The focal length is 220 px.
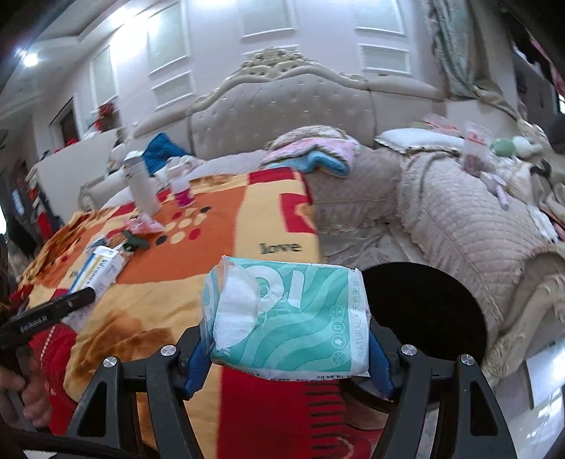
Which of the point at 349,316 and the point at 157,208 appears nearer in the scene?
the point at 349,316

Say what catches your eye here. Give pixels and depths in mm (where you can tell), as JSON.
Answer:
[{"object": "teal tissue pack", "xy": [300, 317], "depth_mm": 88}, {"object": "black bin", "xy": [423, 317]}]

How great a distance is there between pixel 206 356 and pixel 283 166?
105.3 cm

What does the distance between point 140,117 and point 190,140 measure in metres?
0.820

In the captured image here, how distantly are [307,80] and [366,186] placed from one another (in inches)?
38.93

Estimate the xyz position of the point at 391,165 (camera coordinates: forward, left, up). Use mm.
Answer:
(1034, -588, 469)

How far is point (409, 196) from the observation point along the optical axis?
37.48 inches

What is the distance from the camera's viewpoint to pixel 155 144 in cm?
154.3

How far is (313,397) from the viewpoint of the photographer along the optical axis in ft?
0.469

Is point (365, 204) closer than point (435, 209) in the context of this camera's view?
No

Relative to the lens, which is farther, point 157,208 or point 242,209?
point 157,208

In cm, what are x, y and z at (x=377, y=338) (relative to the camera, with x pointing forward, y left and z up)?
(8.2, -4.0, -3.7)

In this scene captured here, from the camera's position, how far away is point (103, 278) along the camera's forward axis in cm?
19.6

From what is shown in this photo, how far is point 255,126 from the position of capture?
4.742ft

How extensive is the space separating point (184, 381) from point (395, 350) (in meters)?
0.082

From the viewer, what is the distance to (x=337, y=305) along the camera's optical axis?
0.300 ft

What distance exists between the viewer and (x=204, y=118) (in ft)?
4.814

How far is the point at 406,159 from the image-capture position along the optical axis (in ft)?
3.373
